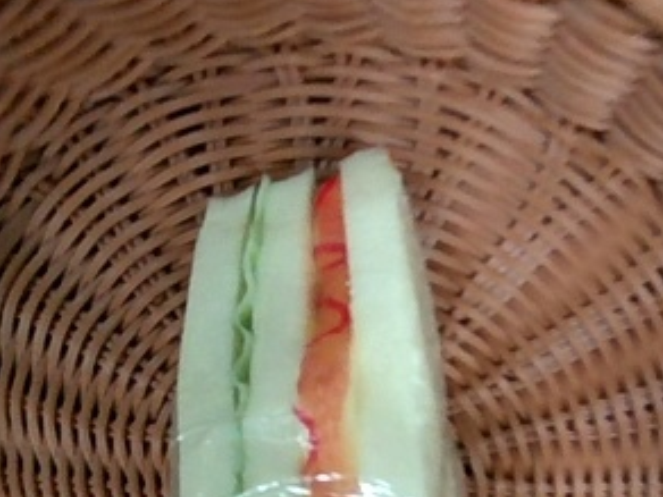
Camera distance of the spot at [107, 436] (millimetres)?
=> 239 millimetres
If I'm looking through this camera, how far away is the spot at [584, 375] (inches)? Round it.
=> 8 inches
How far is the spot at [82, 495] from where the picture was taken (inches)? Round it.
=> 10 inches
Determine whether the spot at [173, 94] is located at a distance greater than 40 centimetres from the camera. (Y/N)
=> N
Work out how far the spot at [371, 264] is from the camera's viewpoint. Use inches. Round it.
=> 7 inches
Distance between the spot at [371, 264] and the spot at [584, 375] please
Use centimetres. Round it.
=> 7 centimetres
